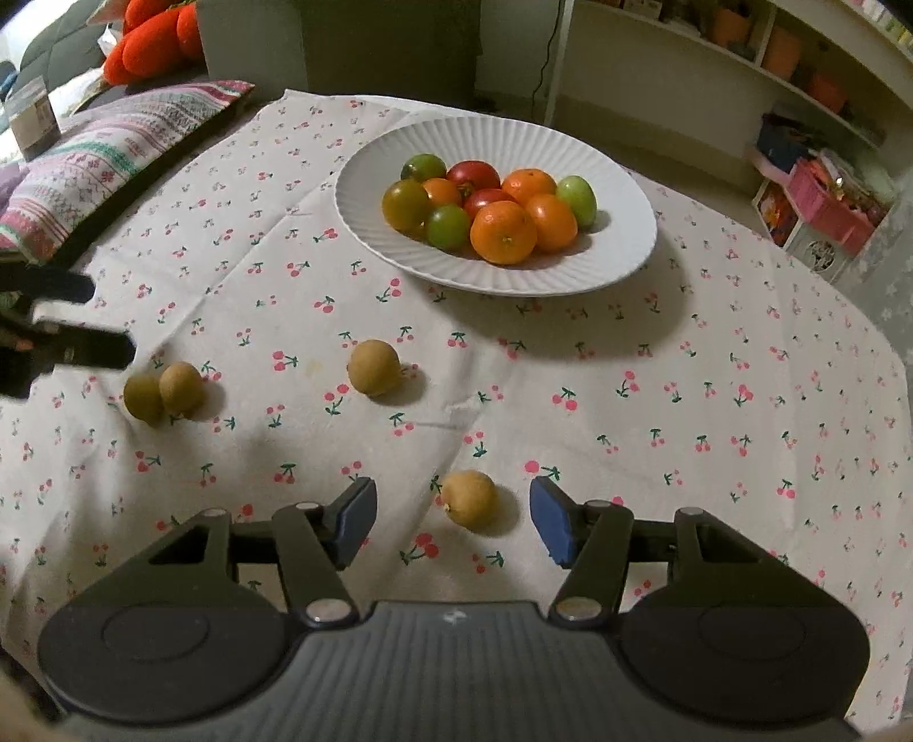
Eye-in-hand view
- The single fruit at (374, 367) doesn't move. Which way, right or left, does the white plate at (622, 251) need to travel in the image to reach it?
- left
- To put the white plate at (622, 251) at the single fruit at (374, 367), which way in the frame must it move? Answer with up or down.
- down
